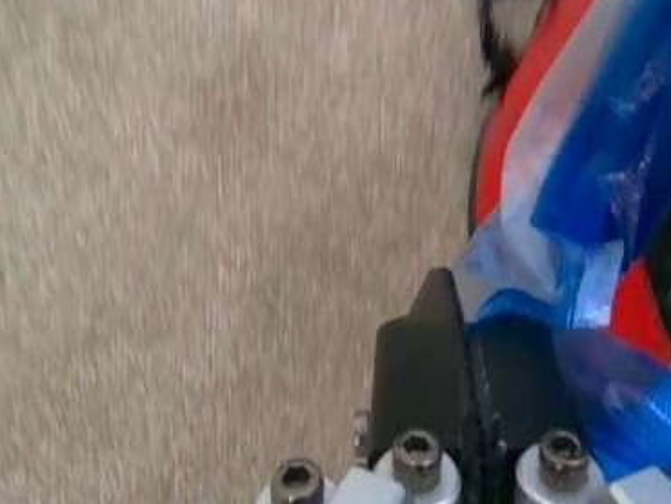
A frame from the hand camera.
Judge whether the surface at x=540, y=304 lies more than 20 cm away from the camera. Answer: No
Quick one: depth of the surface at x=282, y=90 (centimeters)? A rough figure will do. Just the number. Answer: 32
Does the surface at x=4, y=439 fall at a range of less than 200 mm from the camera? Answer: No
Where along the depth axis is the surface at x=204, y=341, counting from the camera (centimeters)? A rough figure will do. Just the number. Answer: 30
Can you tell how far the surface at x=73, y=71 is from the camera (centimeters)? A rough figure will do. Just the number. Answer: 31
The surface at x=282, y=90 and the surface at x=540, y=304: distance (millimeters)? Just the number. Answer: 223
